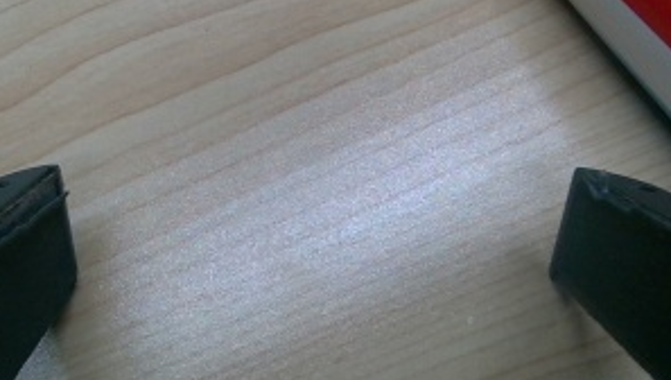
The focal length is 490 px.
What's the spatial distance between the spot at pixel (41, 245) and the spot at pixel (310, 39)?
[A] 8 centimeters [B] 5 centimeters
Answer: A
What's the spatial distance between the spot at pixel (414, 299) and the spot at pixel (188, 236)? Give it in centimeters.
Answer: 5 centimeters
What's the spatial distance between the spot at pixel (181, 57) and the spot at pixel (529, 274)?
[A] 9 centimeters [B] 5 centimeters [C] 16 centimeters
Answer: A
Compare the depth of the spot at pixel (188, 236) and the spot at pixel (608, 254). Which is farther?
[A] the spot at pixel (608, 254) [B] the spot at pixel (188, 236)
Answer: B
